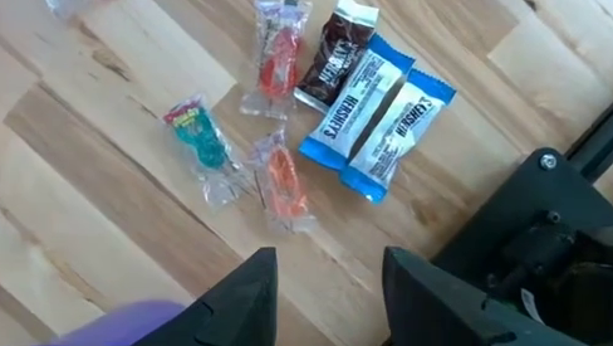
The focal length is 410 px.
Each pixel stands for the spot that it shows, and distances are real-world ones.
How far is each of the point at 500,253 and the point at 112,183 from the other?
26.2 centimetres

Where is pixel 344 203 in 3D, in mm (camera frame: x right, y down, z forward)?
(27, 21, 287)

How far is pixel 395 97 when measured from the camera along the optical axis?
0.881 feet

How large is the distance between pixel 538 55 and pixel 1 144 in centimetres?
38.0

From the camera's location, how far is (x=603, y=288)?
15.1cm

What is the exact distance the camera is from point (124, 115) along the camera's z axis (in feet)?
0.923

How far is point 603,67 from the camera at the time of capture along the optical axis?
29.3cm

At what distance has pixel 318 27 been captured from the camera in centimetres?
28.6

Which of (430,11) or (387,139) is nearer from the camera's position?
(387,139)

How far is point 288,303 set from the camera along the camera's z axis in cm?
28.6

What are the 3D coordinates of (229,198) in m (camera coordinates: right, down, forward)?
(-0.054, 0.018, 0.283)

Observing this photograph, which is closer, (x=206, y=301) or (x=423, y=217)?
(x=206, y=301)

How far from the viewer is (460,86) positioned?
29.0 centimetres

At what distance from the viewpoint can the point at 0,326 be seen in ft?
0.914

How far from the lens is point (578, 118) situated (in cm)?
29.3

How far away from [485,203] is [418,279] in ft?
0.762

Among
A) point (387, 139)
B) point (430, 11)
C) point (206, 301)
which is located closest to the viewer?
point (206, 301)

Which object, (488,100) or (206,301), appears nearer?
(206,301)

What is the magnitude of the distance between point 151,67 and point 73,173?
3.61 inches

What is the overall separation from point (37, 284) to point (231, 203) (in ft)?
0.496

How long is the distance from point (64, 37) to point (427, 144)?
10.33 inches

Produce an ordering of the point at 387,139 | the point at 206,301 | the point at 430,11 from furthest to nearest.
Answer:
the point at 430,11
the point at 387,139
the point at 206,301

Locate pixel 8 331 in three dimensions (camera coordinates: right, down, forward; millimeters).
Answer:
(-214, 113, 279)
